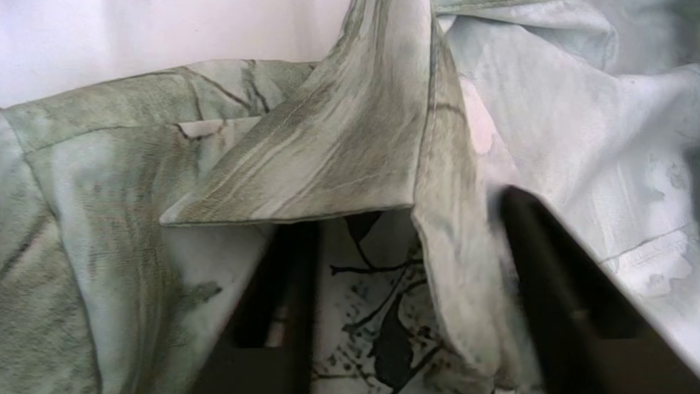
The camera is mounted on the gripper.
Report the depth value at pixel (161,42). 5.5in
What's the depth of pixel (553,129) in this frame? 6.8in
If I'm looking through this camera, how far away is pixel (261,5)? 5.9in
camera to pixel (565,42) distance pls 7.3in
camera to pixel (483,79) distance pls 6.7in
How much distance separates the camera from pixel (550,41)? 7.3in
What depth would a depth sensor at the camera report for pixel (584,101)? 7.1in
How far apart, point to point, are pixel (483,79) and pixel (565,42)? 1.8in
